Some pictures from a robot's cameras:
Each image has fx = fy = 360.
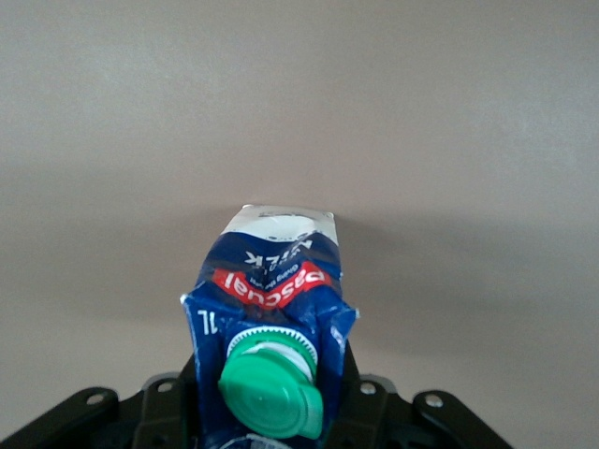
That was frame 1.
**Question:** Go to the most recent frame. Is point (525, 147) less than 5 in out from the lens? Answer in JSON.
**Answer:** {"value": false}

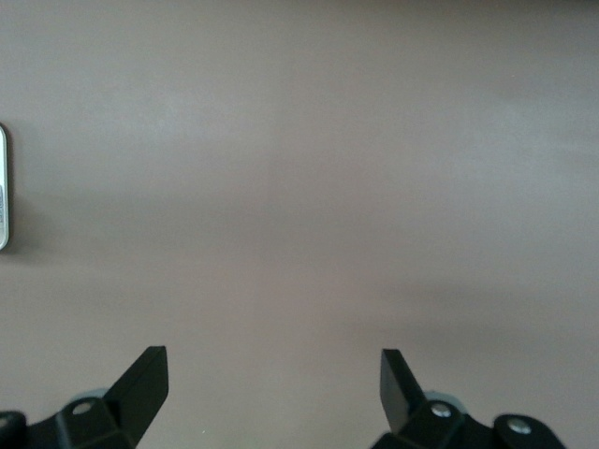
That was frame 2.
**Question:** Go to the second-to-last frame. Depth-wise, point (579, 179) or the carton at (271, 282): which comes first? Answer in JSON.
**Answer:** {"value": "carton at (271, 282)"}

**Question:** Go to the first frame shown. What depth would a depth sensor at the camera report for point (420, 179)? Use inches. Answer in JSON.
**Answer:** {"value_in": 11.6}

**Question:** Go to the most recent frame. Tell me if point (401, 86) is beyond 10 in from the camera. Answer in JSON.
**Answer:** {"value": true}

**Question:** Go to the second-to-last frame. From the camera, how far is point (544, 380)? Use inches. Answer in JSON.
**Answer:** {"value_in": 13.0}

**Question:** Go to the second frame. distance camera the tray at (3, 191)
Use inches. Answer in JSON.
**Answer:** {"value_in": 22.8}

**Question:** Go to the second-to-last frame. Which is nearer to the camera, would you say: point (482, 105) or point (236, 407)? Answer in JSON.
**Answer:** {"value": "point (236, 407)"}

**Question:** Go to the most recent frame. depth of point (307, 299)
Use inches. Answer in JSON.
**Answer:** {"value_in": 23.8}

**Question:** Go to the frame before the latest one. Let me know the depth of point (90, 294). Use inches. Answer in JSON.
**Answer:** {"value_in": 12.7}

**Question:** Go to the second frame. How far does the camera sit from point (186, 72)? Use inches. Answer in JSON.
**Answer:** {"value_in": 22.1}

